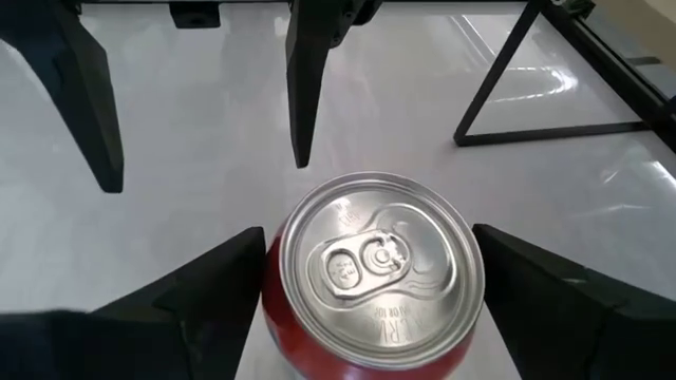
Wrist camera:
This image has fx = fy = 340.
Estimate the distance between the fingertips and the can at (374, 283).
3.2 centimeters away.

